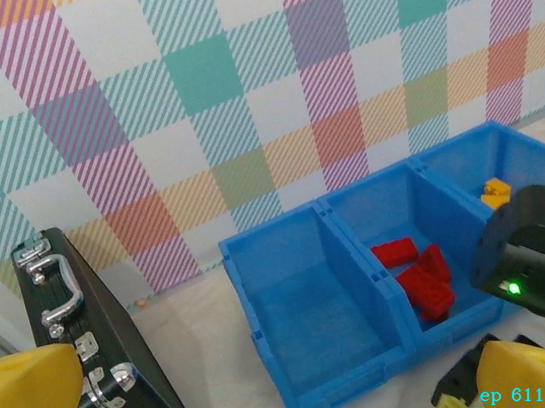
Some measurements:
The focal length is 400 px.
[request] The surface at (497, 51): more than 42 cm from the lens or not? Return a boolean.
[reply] true
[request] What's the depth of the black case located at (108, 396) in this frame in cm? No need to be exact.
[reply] roughly 30 cm
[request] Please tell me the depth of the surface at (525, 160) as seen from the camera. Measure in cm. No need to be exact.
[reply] roughly 57 cm
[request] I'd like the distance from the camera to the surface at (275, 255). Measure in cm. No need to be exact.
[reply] roughly 58 cm
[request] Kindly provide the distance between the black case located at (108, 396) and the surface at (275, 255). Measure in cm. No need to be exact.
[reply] roughly 32 cm
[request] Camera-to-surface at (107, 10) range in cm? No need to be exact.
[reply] roughly 47 cm
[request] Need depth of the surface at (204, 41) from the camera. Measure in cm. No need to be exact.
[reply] roughly 52 cm
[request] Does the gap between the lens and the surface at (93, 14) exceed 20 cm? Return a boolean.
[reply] true
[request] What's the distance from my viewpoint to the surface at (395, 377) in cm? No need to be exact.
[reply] roughly 46 cm
